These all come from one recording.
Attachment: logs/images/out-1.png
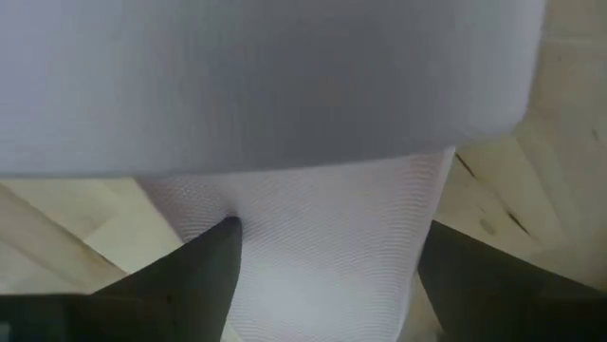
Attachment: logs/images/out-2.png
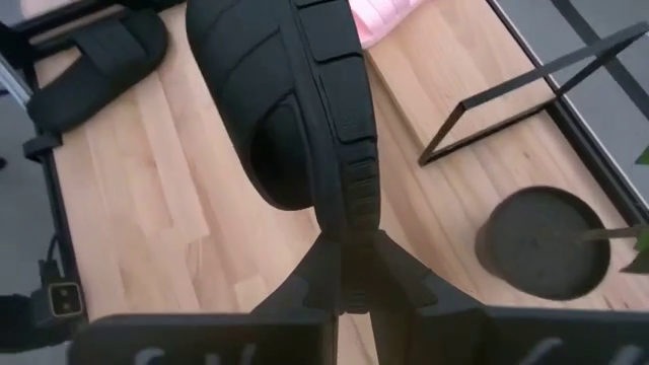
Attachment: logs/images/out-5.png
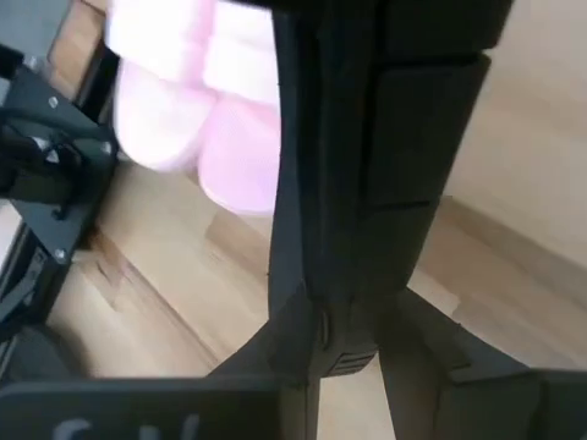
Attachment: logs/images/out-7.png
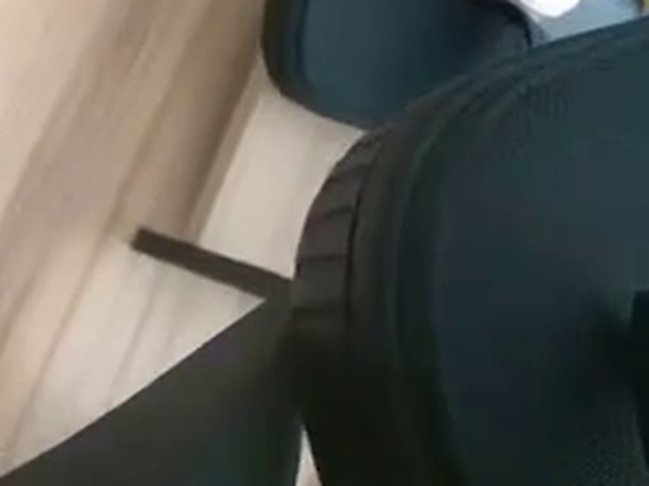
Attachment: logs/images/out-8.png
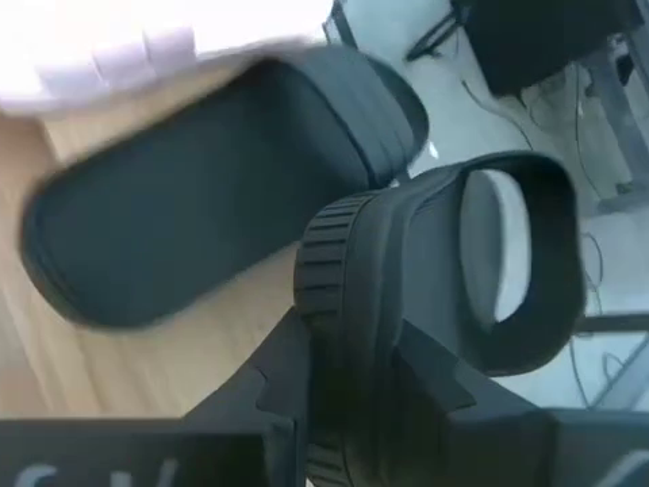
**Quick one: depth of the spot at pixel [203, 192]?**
In this image, the depth of the spot at pixel [203, 192] is roughly 209 mm.

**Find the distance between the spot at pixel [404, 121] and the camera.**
The range from the camera to the spot at pixel [404, 121] is 274 mm.

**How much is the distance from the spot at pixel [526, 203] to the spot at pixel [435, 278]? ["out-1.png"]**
The Euclidean distance from the spot at pixel [526, 203] to the spot at pixel [435, 278] measures 43 mm.

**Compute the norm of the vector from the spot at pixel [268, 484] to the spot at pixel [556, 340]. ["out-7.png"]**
The straight-line distance between the spot at pixel [268, 484] and the spot at pixel [556, 340] is 38 mm.

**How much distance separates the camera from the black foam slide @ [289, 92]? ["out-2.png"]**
The z-distance from the camera to the black foam slide @ [289, 92] is 90 mm.

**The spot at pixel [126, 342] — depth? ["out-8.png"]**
The range from the camera to the spot at pixel [126, 342] is 201 mm.

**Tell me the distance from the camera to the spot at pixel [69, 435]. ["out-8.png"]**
In camera coordinates, the spot at pixel [69, 435] has a depth of 34 mm.

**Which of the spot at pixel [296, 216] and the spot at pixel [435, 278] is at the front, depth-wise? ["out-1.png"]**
Out of the spot at pixel [296, 216] and the spot at pixel [435, 278], closest to the camera is the spot at pixel [435, 278].

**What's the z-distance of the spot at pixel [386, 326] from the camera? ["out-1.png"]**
From where the picture was taken, the spot at pixel [386, 326] is about 141 mm away.

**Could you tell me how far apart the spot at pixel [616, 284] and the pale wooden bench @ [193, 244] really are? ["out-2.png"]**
The actual distance between the spot at pixel [616, 284] and the pale wooden bench @ [193, 244] is close to 564 mm.

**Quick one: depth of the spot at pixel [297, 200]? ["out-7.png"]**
The distance from the camera to the spot at pixel [297, 200] comes out to 439 mm.

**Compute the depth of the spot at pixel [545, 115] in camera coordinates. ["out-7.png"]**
Relative to the camera, the spot at pixel [545, 115] sits at a depth of 106 mm.

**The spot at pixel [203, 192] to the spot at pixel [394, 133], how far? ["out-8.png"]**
From the spot at pixel [203, 192] to the spot at pixel [394, 133] it is 116 mm.

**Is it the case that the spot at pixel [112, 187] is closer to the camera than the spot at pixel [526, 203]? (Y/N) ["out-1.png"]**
N

